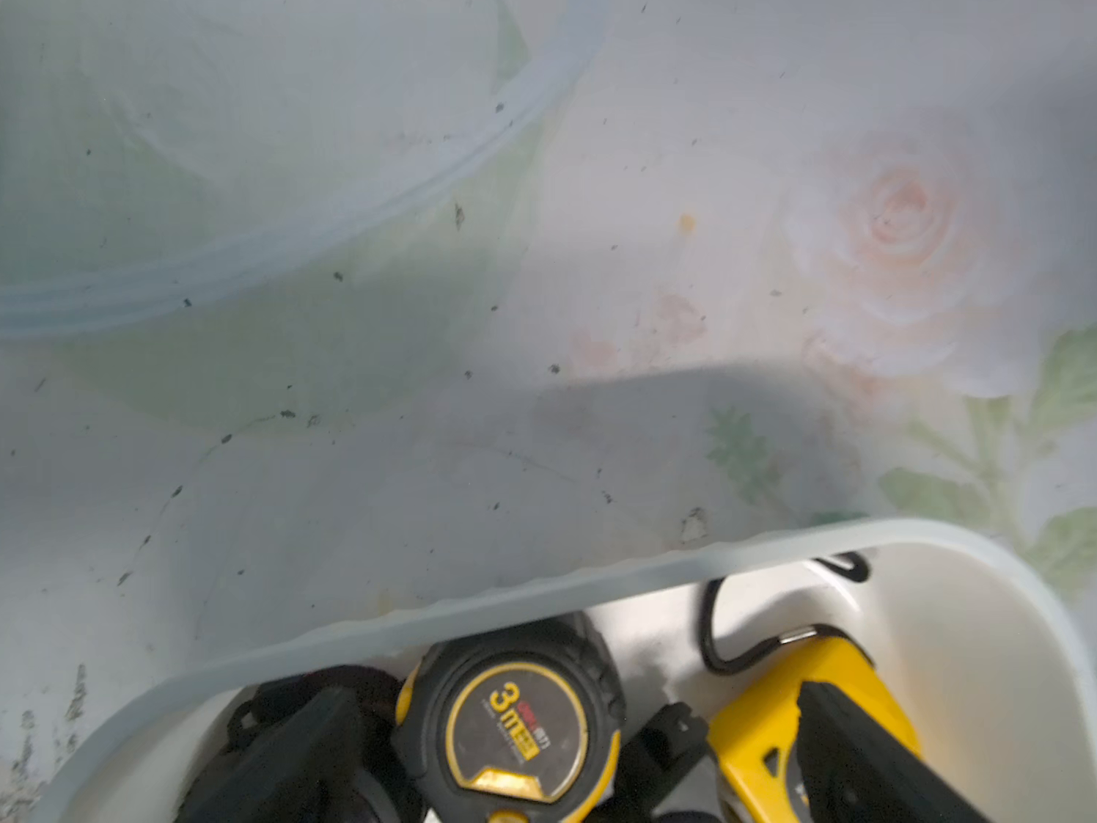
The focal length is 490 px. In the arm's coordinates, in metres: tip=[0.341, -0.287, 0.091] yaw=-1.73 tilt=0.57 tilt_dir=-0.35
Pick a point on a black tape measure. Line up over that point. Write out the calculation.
Black tape measure: pixel (510, 711)
Where the gripper would land: (557, 624)
Gap right in the image ≈ -0.013 m
Gap up in the image ≈ -0.020 m
Image right, in the arm's axes = (cos(yaw), sin(yaw)) = (cos(-1.73), sin(-1.73)) = (-0.159, -0.987)
Image up, in the arm's axes = (-sin(yaw), cos(yaw)) = (0.987, -0.159)
Move = gap right * image right + gap up * image up = -0.013 * (-0.159, -0.987) + (-0.020) * (0.987, -0.159) = (-0.018, 0.016) m
New position = tip + move = (0.341, -0.287) + (-0.018, 0.016) = (0.323, -0.271) m
Length of the move = sqrt((-0.018)^2 + 0.016^2) = 0.024 m
Lined up to begin with (within 0.02 m)? 0.024 >= 0.02, so no
